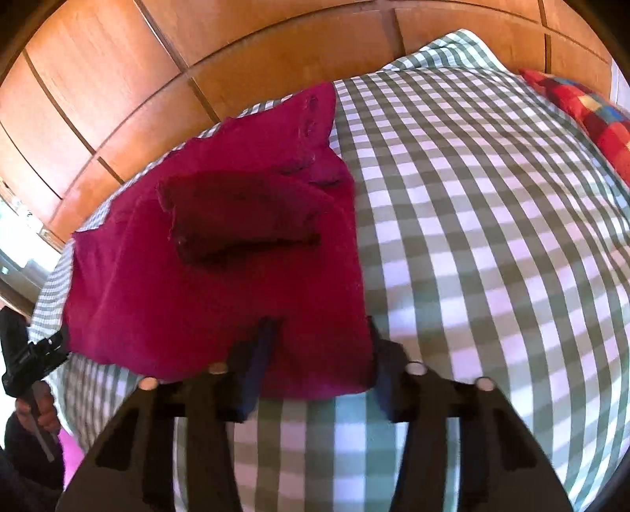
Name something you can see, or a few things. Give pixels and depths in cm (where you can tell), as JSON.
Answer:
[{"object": "garment", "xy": [221, 276], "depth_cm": 14.2}, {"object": "wooden panelled wall", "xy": [197, 51]}, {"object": "red patchwork pillow", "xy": [583, 110]}]

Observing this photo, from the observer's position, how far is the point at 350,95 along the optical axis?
25.7 centimetres

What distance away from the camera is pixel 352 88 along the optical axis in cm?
26.7

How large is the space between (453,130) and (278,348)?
23.2 centimetres

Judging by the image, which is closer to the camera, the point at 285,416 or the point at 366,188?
the point at 285,416

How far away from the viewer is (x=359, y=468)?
7.7 centimetres

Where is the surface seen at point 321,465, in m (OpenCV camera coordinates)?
(0.003, 0.091, 0.082)

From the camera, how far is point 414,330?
0.107 metres

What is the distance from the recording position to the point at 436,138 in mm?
175

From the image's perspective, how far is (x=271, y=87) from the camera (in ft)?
1.158

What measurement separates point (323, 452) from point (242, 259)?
11.6 centimetres

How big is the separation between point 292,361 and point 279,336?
0.014m

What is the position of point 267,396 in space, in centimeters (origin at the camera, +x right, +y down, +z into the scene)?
(-2.3, 6.6, 10.7)

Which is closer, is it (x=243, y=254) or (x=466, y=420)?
(x=466, y=420)

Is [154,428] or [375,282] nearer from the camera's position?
[154,428]

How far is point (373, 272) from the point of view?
13.0 centimetres

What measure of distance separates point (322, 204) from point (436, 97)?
229mm

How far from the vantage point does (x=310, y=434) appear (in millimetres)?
92
